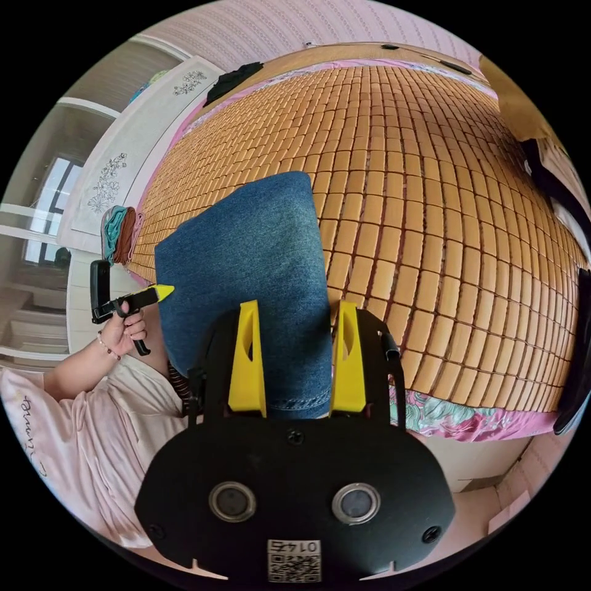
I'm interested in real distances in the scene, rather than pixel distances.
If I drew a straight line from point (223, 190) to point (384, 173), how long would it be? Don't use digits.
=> two hundred ninety millimetres
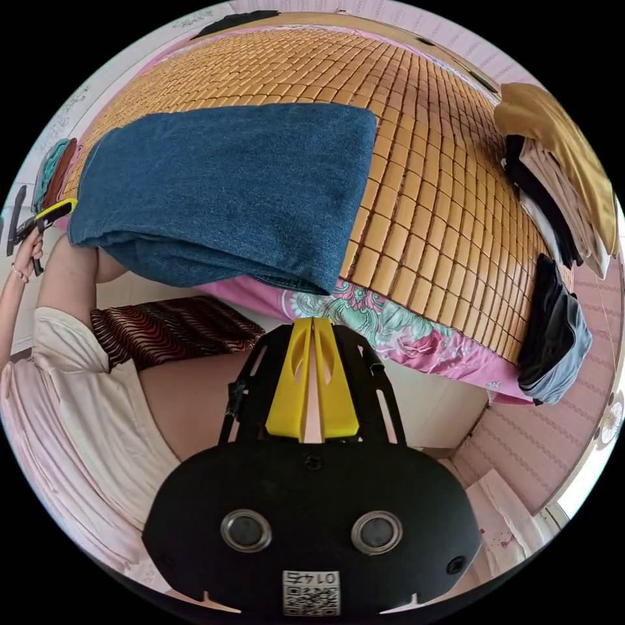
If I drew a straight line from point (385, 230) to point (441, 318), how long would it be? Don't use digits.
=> one hundred twenty millimetres
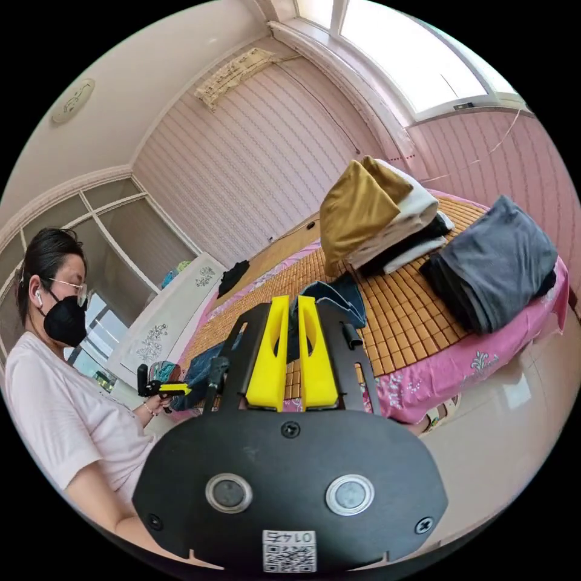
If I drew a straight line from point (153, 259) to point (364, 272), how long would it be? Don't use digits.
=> two thousand six hundred forty-nine millimetres
